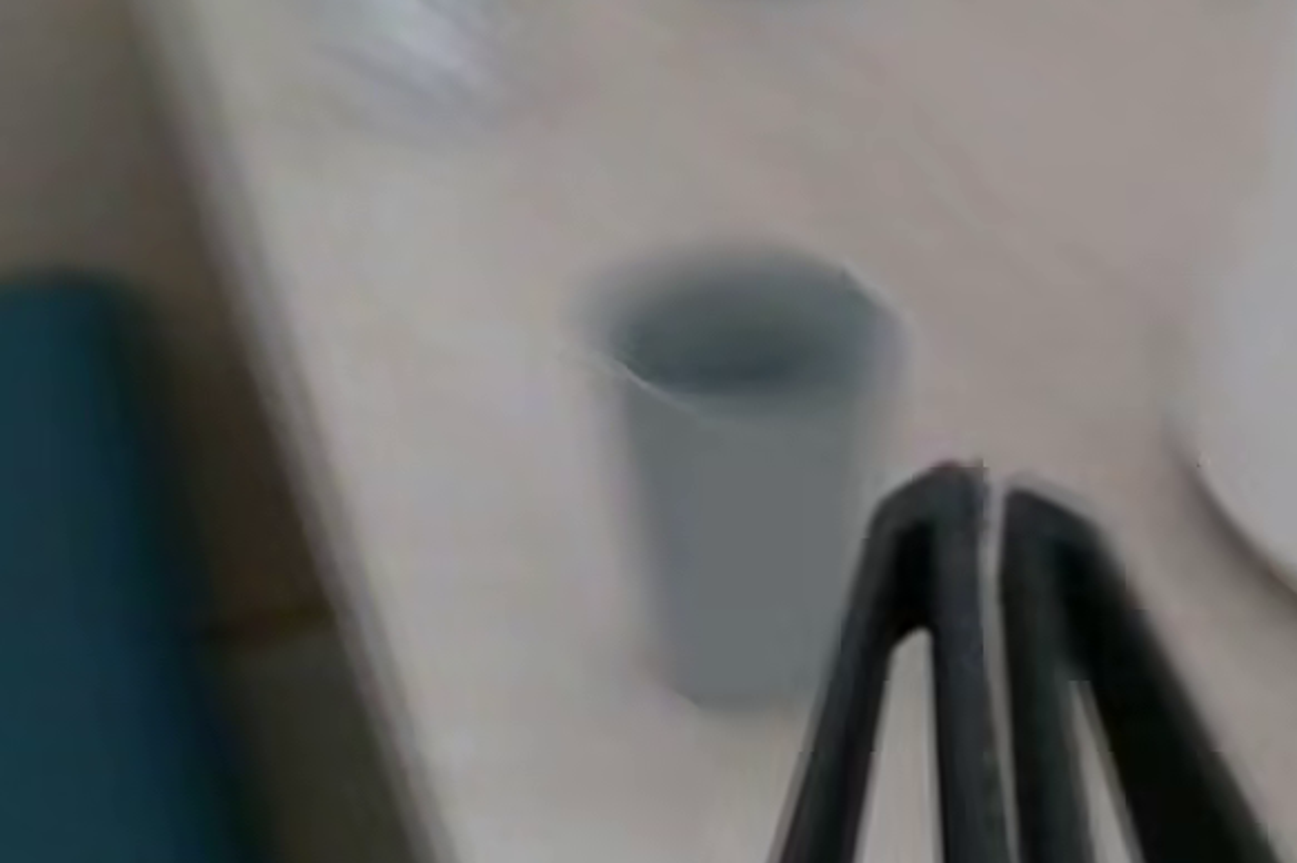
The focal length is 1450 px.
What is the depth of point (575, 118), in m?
0.73
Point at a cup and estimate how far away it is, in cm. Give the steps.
Pixel: (746, 336)
Opposite edges: (629, 497), (870, 454)
Span in the image = √((870 − 629)² + (497 − 454)²) = 245 px
True span ≈ 6.4 cm
Distance from the camera = focal length × true span ÷ span in the image = 1450 × 6.4 ÷ 245 = 37.9 cm
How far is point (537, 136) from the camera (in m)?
0.72
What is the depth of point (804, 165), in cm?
69.9
